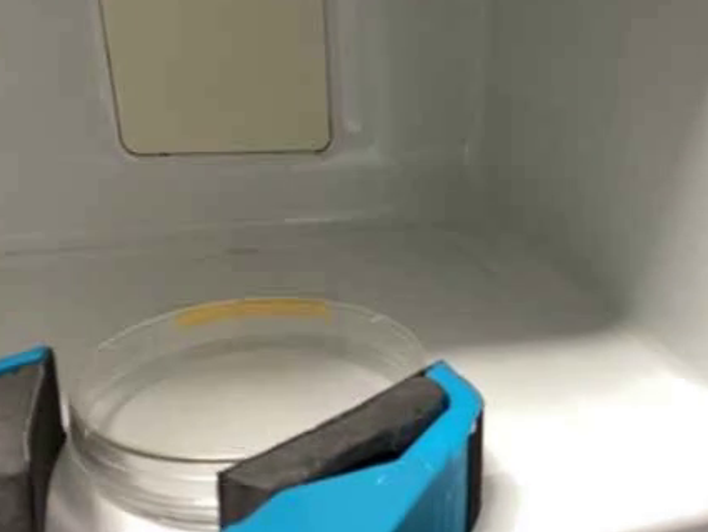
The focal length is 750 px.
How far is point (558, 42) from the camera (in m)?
0.342
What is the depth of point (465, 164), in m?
0.445
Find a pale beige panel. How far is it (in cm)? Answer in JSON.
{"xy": [219, 34], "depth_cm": 37.9}
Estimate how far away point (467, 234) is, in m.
0.430
